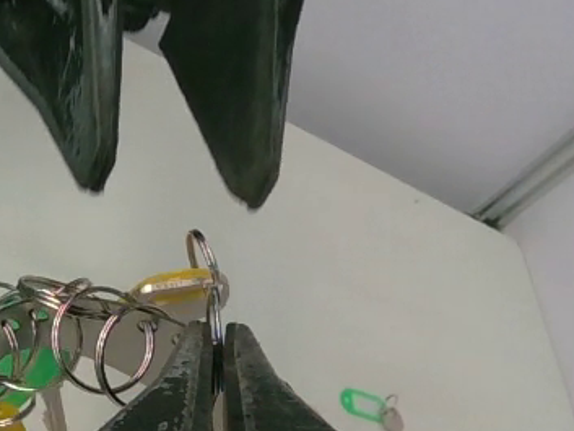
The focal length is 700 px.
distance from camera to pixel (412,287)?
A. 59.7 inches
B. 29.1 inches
B.
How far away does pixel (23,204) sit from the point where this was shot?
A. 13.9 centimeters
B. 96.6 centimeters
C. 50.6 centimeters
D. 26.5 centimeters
C.
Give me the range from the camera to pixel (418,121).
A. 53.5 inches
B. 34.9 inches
B.
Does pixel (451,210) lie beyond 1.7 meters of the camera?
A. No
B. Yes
A.
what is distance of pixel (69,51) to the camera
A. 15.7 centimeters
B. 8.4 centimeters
A.
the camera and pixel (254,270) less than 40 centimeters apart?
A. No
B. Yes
A.
